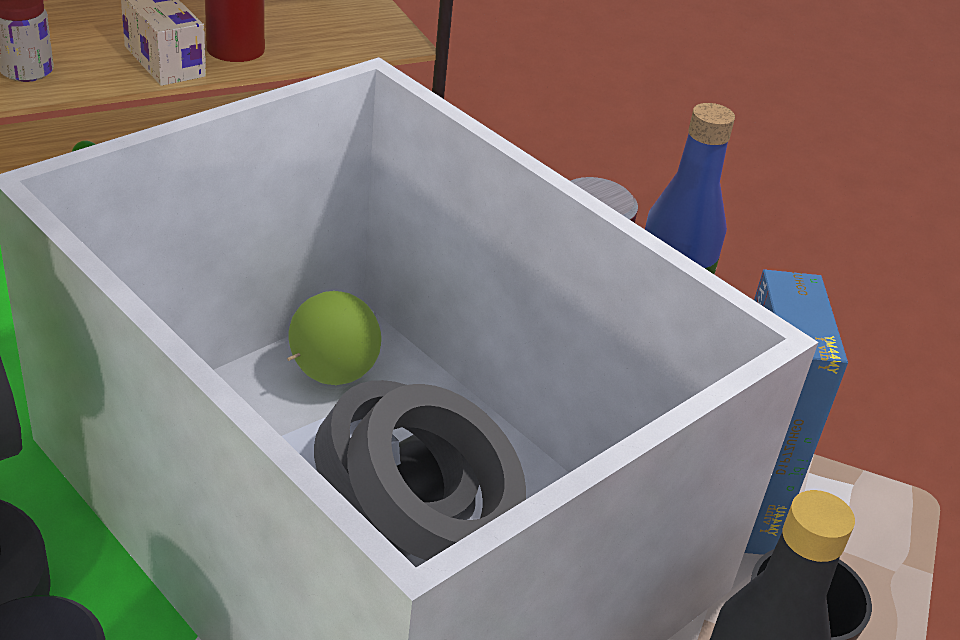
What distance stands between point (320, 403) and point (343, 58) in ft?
2.95

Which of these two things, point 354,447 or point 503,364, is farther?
point 503,364

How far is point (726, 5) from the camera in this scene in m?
3.42

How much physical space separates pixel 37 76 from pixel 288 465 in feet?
3.84

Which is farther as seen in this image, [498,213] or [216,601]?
[498,213]

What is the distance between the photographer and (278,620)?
66.4cm

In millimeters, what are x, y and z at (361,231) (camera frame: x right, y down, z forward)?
(-94, -70, 995)

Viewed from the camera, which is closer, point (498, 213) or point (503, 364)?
point (498, 213)

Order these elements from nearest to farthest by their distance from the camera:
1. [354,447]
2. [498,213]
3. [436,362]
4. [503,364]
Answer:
1. [354,447]
2. [498,213]
3. [503,364]
4. [436,362]

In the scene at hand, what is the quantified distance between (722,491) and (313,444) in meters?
0.25

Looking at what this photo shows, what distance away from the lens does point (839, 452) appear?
2.06m

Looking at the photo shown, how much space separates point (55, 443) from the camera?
0.85 metres

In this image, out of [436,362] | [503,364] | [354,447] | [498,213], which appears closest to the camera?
[354,447]

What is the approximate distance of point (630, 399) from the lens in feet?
2.73

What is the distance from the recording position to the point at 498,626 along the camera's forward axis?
61.5cm

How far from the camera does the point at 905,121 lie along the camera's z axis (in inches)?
117.96

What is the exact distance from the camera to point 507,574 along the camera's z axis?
59.1 centimetres

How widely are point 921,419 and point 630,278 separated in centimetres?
152.6

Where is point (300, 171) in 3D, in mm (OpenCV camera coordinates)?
(-131, -108, 912)

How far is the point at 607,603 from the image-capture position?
701mm

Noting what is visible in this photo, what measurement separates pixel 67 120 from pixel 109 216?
1.17 meters

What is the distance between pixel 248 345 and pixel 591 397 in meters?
0.28

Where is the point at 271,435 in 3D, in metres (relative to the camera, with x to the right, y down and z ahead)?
(-0.101, 0.056, 0.608)
